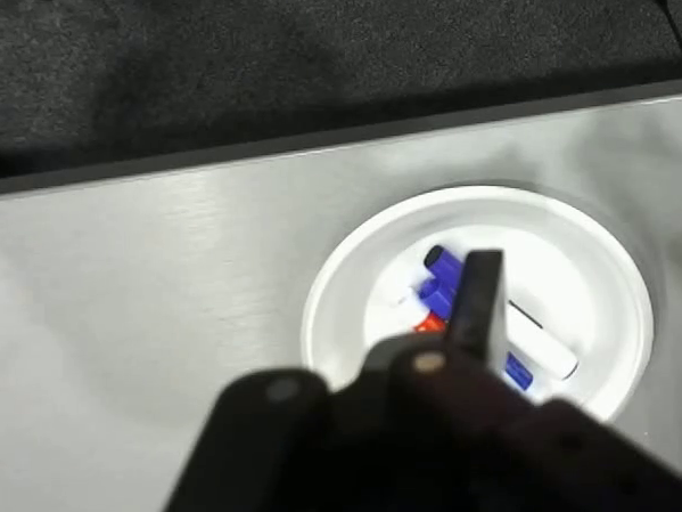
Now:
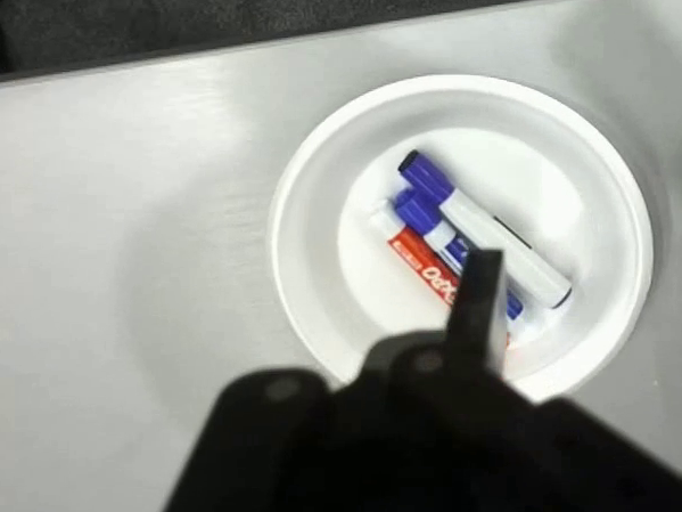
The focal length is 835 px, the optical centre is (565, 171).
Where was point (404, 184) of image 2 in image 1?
[428, 275]
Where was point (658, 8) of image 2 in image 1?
[662, 120]
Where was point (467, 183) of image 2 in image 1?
hidden
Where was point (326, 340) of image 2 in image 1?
hidden
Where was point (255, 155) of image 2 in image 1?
[286, 250]
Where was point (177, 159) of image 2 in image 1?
[211, 254]
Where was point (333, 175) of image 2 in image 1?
[361, 269]
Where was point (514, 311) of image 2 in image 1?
[525, 383]
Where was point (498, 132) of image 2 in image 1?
[514, 228]
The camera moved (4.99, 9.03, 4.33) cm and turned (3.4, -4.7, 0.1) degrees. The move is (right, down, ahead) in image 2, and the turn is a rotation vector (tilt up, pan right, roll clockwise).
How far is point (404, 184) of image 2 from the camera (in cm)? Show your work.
Same point in image 1: (428, 275)
Lens distortion: small
Without the rotation = (428, 275) rotated by (-3.4, 4.7, -0.1) degrees = (497, 325)
Parallax in y = 325 - 184 = 141 px
Pixels from centre = 325 - 171 = 154 px
Depth = (focal length * move down - pixels from centre * move ahead) / parallax = (835 * 9.03 - 154 * 4.33) / 141 = (7540.05 - 666.82) / 141 = 6873.23 / 141 = 48.7 cm
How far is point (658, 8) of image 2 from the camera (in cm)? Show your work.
Same point in image 1: (662, 120)
Lens distortion: small
Without the rotation = (662, 120) rotated by (-3.4, 4.7, -0.1) degrees = (732, 169)
Parallax in y = 169 - 8 = 161 px
Pixels from centre = 169 - 171 = -2 px
Depth = (focal length * move down - pixels from centre * move ahead) / parallax = (835 * 9.03 - (-2) * 4.33) / 161 = (7540.05 - (-8.66)) / 161 = 7548.71 / 161 = 46.9 cm
